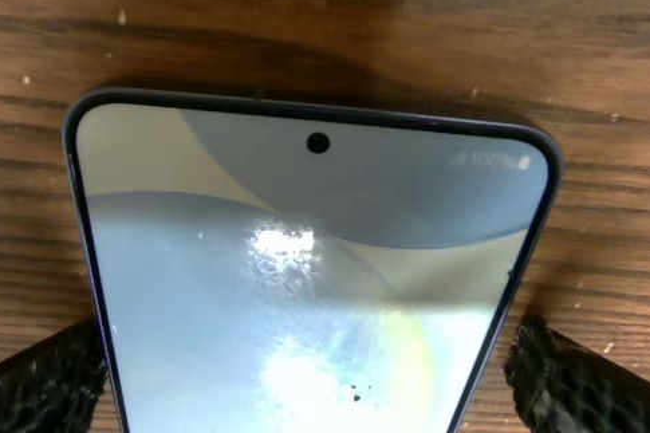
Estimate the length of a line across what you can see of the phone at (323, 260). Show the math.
Actual span ≈ 8.2 cm
Edges: (86, 260), (528, 260)
Apparent span = 528 − 86 = 442 px
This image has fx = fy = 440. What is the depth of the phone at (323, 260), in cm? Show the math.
Depth = focal length × actual span ÷ apparent span = 440 × 8.2 ÷ 442 = 8.2 cm
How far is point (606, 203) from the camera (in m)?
0.079
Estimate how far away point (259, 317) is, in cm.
8.6
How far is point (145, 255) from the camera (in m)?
0.079
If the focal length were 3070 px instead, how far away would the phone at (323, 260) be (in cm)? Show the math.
Depth = focal length × actual span ÷ apparent span = 3070 × 8.2 ÷ 442 = 57.0 cm
